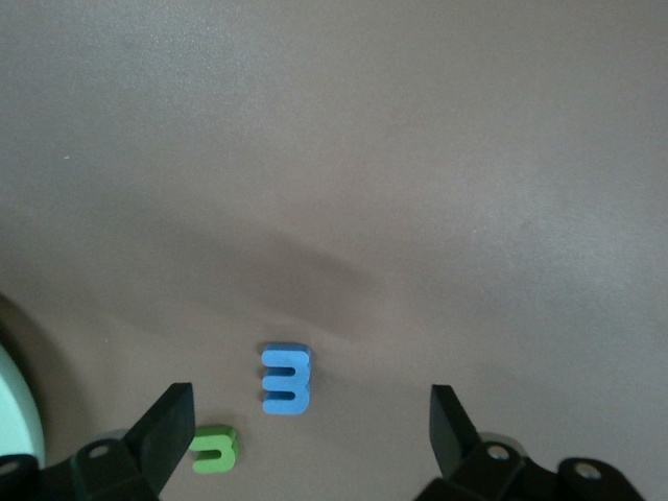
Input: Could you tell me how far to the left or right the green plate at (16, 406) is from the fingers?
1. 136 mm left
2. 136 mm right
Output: 1
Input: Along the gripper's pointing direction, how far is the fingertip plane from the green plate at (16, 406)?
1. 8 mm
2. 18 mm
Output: 2
